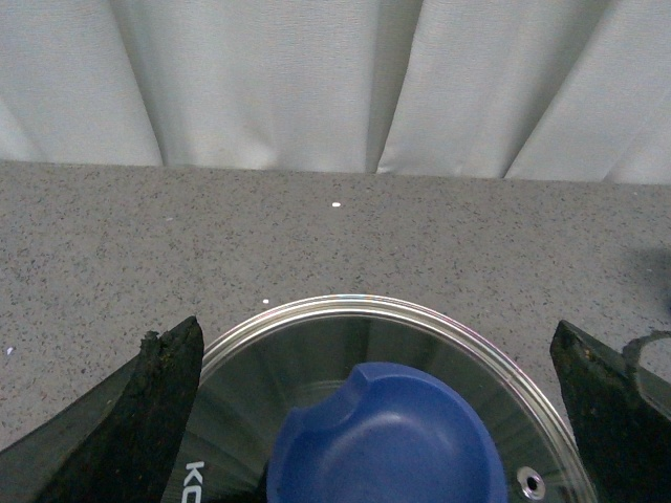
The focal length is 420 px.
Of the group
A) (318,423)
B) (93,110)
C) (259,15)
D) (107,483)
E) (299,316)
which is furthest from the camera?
(93,110)

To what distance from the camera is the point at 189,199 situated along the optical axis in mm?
349

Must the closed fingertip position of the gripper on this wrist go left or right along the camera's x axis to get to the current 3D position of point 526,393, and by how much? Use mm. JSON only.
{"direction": "right", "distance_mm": 62}

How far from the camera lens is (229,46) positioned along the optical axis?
298 millimetres

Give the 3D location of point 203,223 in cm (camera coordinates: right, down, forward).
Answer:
(-10.4, -2.7, 33.3)

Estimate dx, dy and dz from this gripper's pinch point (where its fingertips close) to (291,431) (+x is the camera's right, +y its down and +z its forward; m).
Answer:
(-0.021, 0.025, 0.004)

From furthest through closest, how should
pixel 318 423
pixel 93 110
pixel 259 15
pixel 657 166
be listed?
pixel 657 166
pixel 93 110
pixel 259 15
pixel 318 423

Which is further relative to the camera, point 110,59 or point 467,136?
point 467,136

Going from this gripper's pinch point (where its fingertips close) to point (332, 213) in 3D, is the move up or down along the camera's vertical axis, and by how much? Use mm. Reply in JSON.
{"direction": "up", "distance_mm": 56}

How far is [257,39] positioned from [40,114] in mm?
188

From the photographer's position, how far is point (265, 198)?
35.6 cm

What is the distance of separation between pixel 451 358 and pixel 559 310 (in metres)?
0.174

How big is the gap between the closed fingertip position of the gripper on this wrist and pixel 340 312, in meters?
0.079

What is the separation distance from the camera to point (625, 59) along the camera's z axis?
0.295 meters

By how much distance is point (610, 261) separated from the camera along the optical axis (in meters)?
0.340

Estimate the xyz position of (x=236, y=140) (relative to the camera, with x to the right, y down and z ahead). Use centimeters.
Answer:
(-8.6, -10.2, 36.2)

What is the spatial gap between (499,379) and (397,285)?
0.147m

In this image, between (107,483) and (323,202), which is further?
(323,202)

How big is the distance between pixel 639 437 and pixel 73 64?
36.9 centimetres

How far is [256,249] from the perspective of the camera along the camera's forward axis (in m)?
0.319

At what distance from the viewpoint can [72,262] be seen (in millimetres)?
300

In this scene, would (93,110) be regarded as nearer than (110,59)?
No

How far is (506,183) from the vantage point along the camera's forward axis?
1.287ft

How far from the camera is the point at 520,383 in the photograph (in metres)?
0.161

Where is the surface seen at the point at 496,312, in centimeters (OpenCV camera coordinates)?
(11.5, 3.9, 29.7)

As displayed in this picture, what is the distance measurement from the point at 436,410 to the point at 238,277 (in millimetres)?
215

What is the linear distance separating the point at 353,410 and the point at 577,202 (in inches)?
14.17
